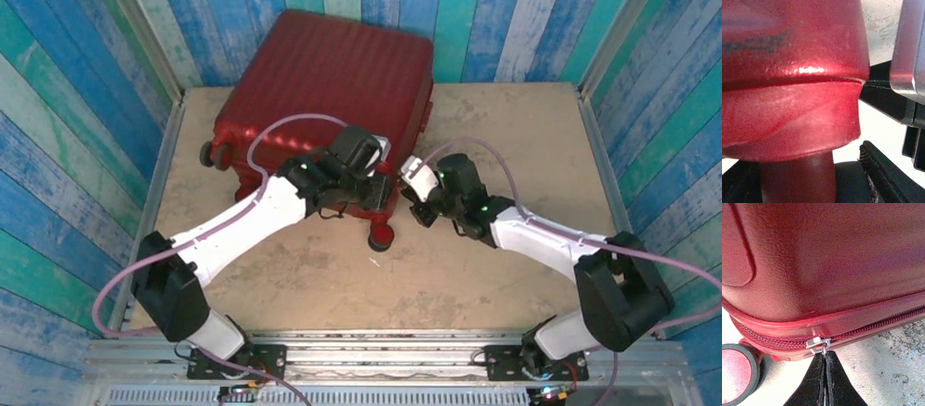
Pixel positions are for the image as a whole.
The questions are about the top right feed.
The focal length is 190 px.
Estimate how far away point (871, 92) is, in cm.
14.0
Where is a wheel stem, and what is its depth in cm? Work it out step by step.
Position in the image: (797, 179)
Opposite edges: (761, 183), (835, 176)
Size in the image = √((835 − 761)² + (183 − 176)²) = 74 px
True size ≈ 2.9 cm
Distance = focal length × true size / size in the image = 190 × 2.9 / 74 = 7.4 cm
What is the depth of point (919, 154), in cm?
12.9
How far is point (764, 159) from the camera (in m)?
0.06
